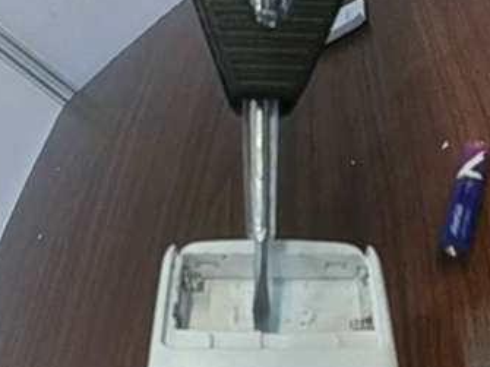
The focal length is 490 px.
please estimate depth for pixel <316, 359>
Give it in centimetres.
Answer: It's roughly 9.6 cm from the lens.
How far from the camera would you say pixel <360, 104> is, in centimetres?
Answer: Around 22.6 cm.
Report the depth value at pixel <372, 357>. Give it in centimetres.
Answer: About 9.5 cm.
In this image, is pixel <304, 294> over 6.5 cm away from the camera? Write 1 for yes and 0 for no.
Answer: 1
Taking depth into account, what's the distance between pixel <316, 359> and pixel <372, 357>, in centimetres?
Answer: roughly 1.2 cm
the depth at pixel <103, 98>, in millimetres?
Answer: 588 mm.
